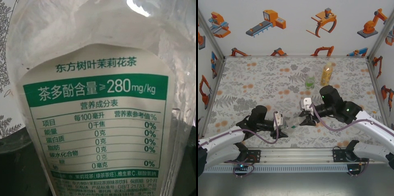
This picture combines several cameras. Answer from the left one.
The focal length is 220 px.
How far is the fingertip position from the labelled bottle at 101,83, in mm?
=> 88
